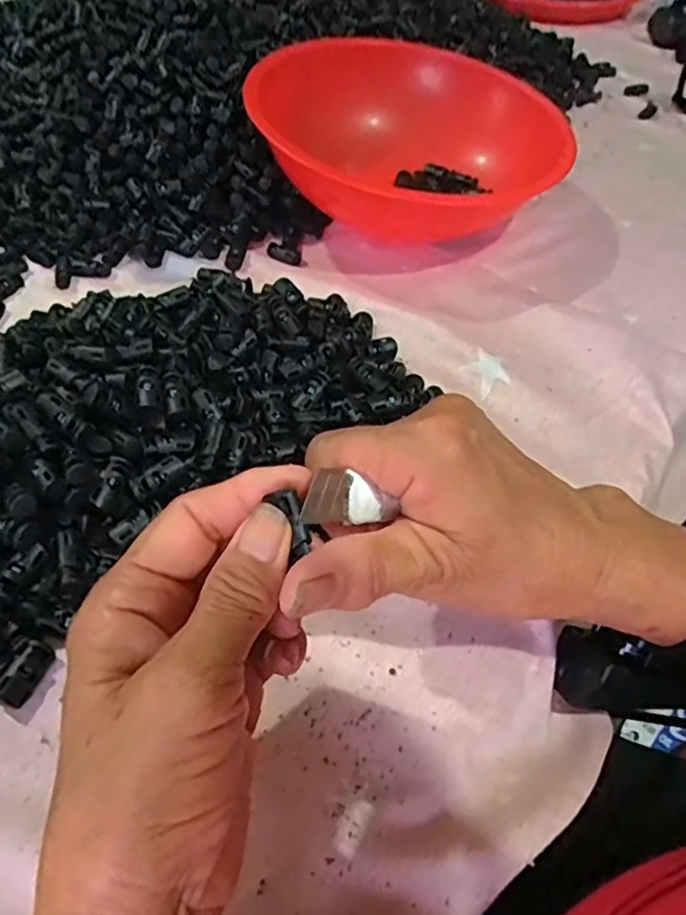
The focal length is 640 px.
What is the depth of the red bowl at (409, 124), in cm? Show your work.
Edges: (245, 109), (576, 152)
Physical size ~ 26.6 cm
Size in pixels = sqrt((576 - 245)**2 + (152 - 109)**2) = 334 px
Depth = focal length * physical size / size in pixels = 640 * 26.6 / 334 = 51.0 cm
